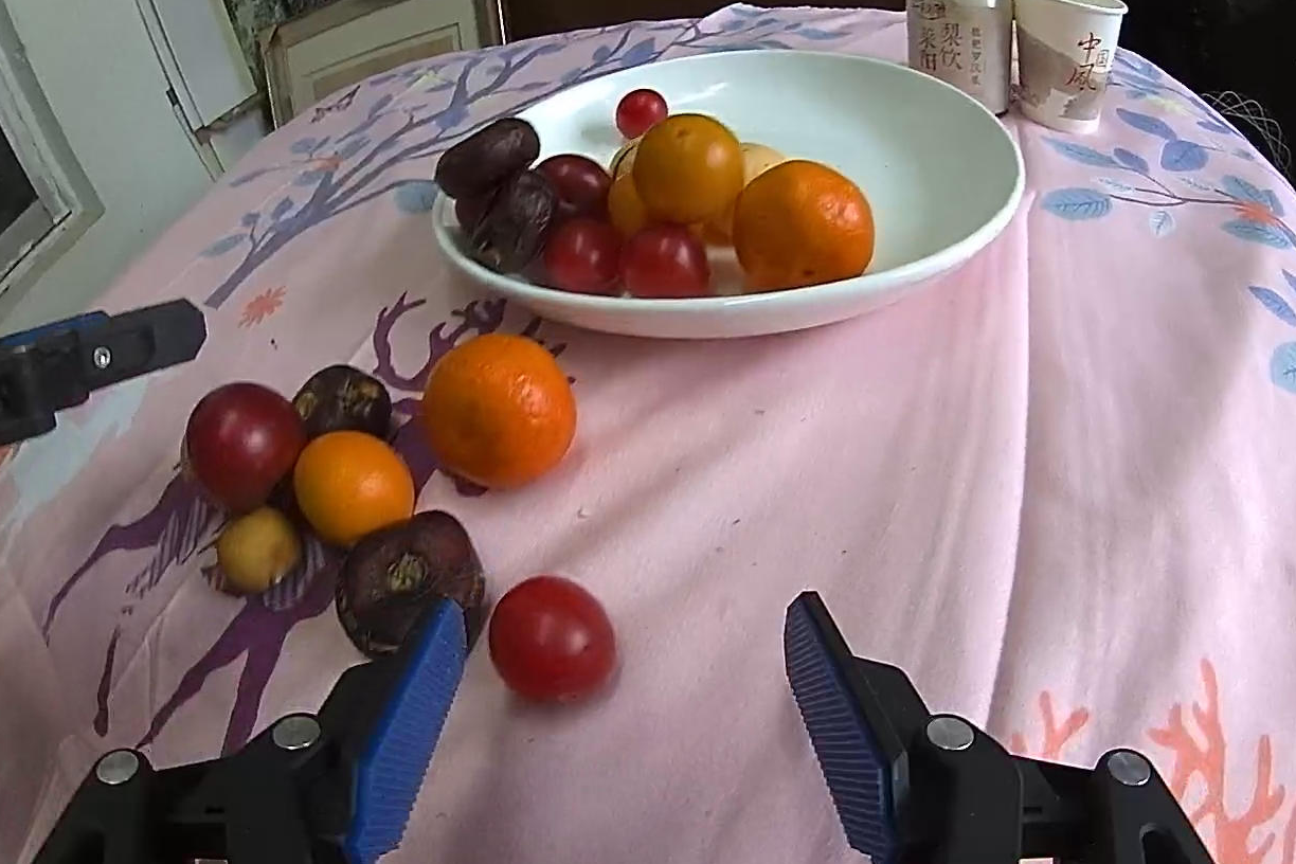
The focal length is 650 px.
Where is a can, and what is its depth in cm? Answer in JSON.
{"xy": [954, 2], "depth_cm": 25.8}
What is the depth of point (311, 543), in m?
0.197
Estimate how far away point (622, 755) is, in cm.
13.7
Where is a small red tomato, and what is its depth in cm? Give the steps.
Position in the image: (549, 637)
Opposite edges: (489, 639), (614, 639)
Apparent span = 614 - 489 = 125 px
Physical span ~ 2.8 cm
Depth = focal length * physical span / apparent span = 650 * 2.8 / 125 = 14.6 cm
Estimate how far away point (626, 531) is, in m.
0.178
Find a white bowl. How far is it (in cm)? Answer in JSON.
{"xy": [937, 169], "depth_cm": 25.2}
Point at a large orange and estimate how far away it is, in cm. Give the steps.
Position in the image: (496, 403)
Opposite edges: (466, 342), (529, 481)
Apparent span = sqrt((529 - 466)**2 + (481 - 342)**2) = 153 px
Physical span ~ 4.3 cm
Depth = focal length * physical span / apparent span = 650 * 4.3 / 153 = 18.3 cm
